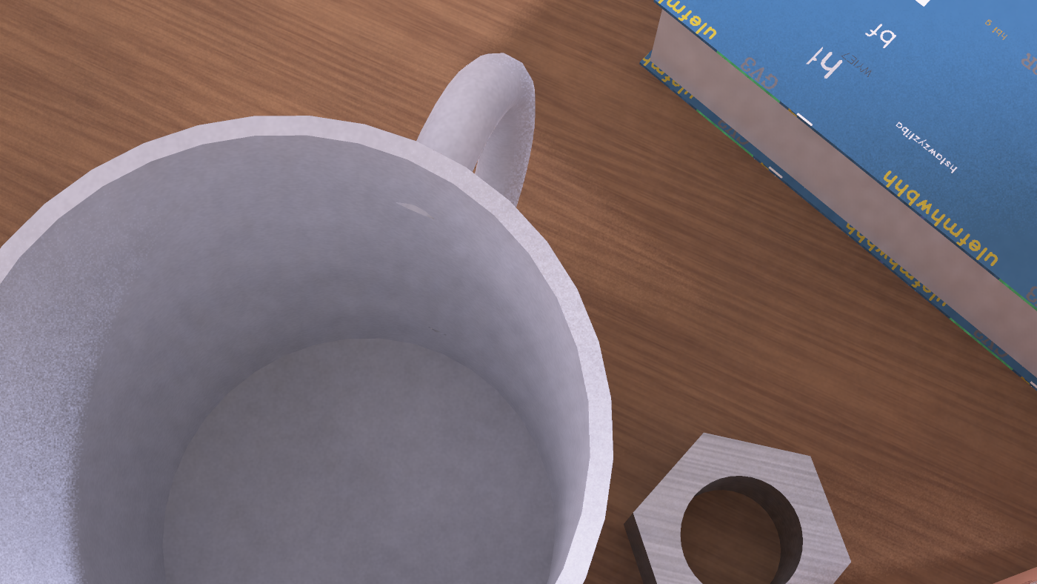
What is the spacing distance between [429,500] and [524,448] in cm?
2.3

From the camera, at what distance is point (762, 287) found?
282 millimetres

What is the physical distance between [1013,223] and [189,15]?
0.20 m

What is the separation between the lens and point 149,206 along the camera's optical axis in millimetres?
178

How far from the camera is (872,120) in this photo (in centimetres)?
26.1

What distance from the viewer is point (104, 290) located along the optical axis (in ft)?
0.62

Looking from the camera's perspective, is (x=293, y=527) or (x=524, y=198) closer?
(x=293, y=527)

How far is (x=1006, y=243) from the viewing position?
9.98 inches

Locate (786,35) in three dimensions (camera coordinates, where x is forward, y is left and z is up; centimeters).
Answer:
(26.7, -5.9, 5.6)

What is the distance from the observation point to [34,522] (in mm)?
186

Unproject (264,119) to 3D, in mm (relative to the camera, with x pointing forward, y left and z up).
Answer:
(170, 35, 24)

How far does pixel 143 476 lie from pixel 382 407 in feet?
0.17

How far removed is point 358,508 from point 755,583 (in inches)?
3.42

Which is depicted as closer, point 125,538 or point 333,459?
point 125,538

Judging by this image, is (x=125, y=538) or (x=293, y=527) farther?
(x=293, y=527)

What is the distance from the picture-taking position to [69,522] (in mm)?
202

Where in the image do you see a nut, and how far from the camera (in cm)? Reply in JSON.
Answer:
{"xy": [755, 479], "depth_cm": 24.9}

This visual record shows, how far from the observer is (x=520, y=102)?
0.676ft
